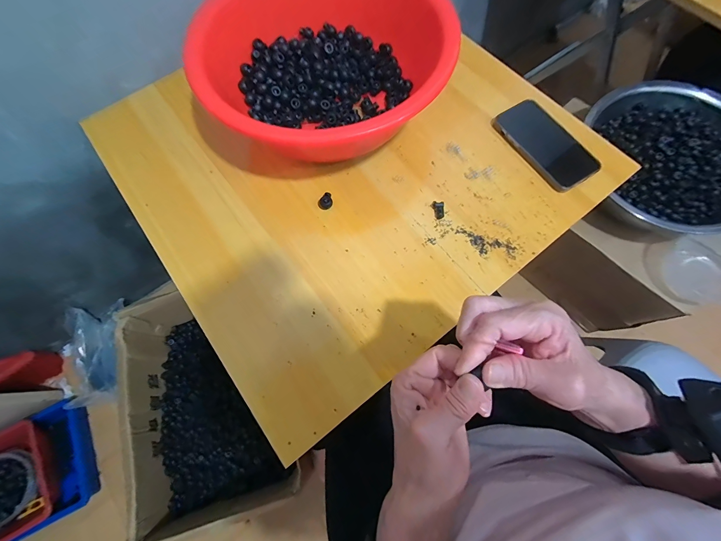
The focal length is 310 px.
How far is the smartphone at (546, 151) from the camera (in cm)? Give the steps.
Edge pixels: (509, 108), (583, 181)
Physical size across the view ≈ 14.8 cm
Size in the image = √((583 − 509)² + (181 − 108)²) = 104 px
Depth = focal length × physical size ÷ size in the image = 310 × 14.8 ÷ 104 = 44.1 cm
